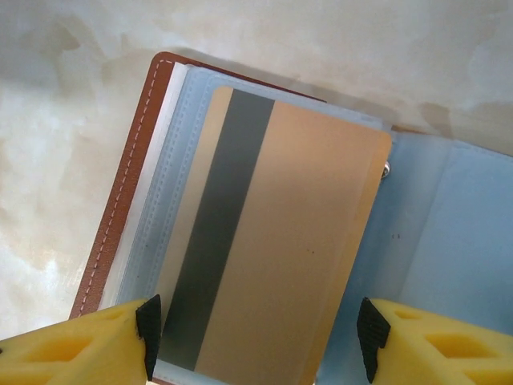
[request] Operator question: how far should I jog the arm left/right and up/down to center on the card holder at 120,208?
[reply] 45mm left, 24mm up
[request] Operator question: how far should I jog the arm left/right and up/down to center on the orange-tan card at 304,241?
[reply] 13mm right, 22mm up
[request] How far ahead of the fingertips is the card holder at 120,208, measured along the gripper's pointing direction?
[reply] Roughly 22mm
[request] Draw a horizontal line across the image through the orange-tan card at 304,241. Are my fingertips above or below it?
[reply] Below
